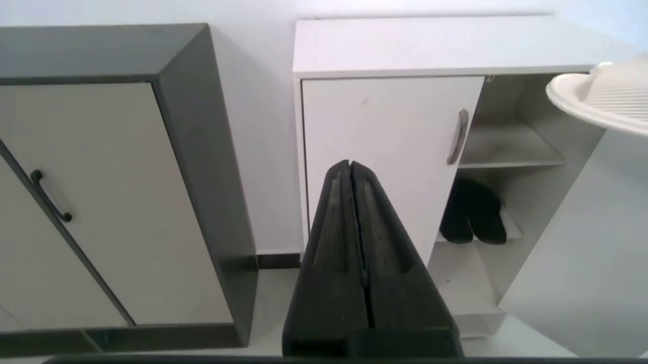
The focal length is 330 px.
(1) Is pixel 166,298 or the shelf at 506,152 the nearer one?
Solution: the shelf at 506,152
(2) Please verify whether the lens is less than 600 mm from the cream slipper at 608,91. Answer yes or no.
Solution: yes
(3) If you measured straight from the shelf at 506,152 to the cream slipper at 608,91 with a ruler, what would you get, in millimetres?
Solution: 378 mm
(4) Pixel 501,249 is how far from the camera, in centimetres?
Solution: 81.8 cm
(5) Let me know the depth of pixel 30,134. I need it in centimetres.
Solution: 46.6 cm
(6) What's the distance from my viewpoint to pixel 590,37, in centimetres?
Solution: 52.8 cm
